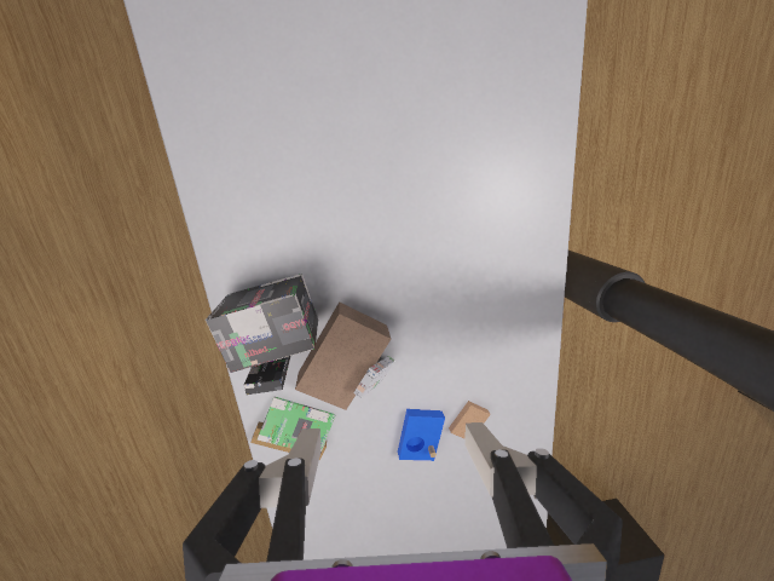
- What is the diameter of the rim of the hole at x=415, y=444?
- 0.033m
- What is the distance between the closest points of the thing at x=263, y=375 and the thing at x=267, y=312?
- 0.023m
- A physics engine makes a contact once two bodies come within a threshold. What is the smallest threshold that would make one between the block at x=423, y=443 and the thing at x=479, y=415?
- 0.020m
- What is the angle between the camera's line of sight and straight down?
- 20 deg
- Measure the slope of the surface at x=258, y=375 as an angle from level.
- 90 deg
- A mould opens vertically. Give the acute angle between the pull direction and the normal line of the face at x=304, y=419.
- 17 deg
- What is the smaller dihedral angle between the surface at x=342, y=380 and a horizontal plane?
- 0 deg
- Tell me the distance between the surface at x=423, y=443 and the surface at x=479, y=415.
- 0.112m
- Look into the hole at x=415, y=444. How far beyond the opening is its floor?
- 0.015m
